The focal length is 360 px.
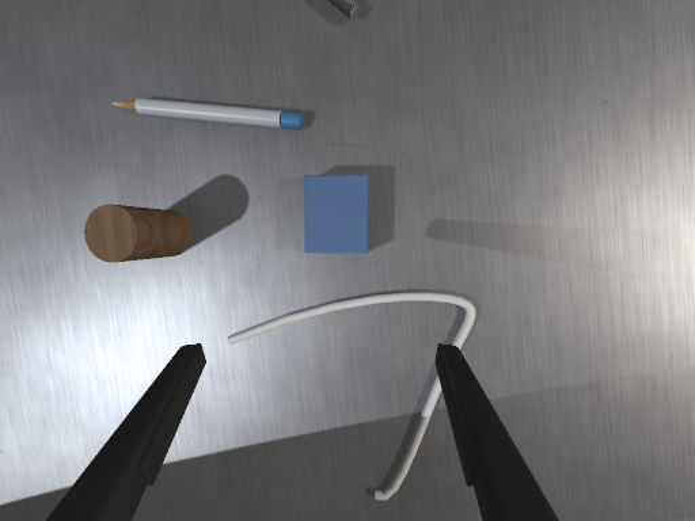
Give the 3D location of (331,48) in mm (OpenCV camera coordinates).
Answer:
(-9, -125, 212)

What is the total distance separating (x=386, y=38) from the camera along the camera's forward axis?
20.8 centimetres

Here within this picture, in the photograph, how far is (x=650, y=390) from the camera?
203mm

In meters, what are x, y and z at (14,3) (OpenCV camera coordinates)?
(-0.219, -0.169, 0.237)

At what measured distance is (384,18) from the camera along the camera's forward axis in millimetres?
207

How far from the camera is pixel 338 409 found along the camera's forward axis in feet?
0.749

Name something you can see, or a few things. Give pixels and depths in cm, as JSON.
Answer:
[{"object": "cylinder", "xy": [136, 234], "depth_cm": 18.3}, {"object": "block", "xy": [337, 213], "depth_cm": 20.0}, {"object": "pen", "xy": [215, 113], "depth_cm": 21.5}]

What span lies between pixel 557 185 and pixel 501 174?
3.0cm

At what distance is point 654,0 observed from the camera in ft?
0.618

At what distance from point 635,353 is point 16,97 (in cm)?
41.7

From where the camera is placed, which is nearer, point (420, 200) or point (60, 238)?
point (420, 200)

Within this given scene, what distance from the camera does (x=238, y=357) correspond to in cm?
23.5

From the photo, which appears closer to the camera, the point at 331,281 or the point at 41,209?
the point at 331,281

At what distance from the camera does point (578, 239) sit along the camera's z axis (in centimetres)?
20.2

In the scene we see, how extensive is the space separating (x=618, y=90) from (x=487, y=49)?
0.237ft

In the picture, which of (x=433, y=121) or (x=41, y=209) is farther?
(x=41, y=209)

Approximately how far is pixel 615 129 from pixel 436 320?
0.142 meters

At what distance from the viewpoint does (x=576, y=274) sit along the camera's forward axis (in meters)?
0.203
